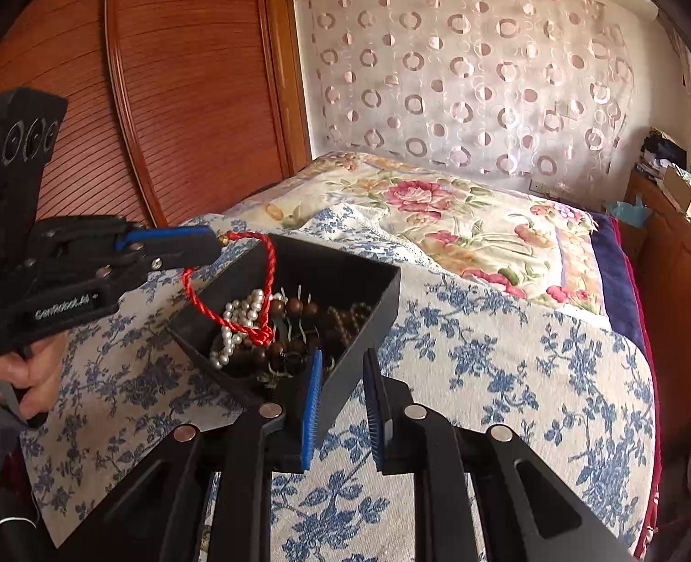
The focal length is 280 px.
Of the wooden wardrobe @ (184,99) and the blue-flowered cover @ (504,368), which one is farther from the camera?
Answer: The wooden wardrobe lies farther out.
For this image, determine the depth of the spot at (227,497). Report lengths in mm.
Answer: That's 43 millimetres.
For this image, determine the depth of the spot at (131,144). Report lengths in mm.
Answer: Roughly 606 millimetres.
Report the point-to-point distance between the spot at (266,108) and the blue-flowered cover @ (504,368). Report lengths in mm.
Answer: Roughly 1309 millimetres.
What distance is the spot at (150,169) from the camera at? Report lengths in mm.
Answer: 704 millimetres or so.
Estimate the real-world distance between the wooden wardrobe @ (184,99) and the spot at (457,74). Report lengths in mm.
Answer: They're about 1573 millimetres apart.
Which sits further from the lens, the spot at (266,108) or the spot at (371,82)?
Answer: The spot at (371,82) sits farther back.
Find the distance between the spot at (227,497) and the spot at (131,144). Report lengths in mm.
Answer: approx 971 millimetres
